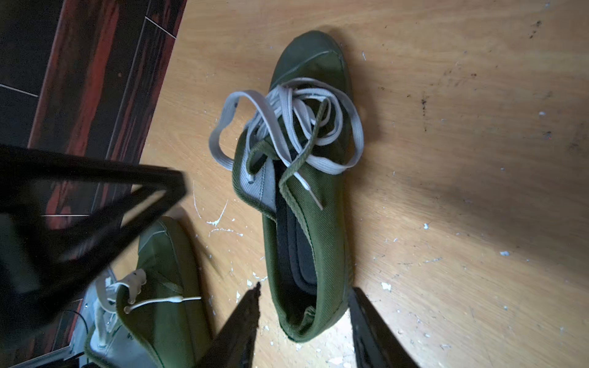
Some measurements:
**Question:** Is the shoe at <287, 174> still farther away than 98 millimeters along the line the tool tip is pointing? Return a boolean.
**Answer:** false

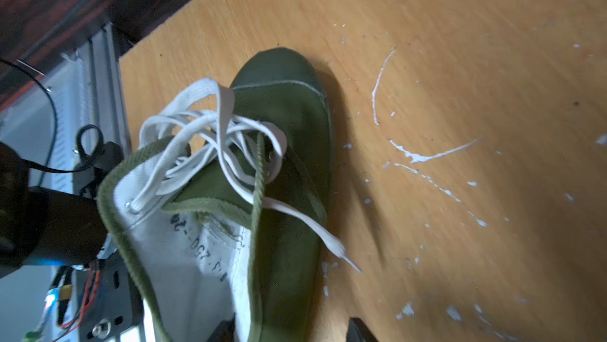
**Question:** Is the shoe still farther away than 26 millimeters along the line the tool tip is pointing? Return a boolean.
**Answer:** true

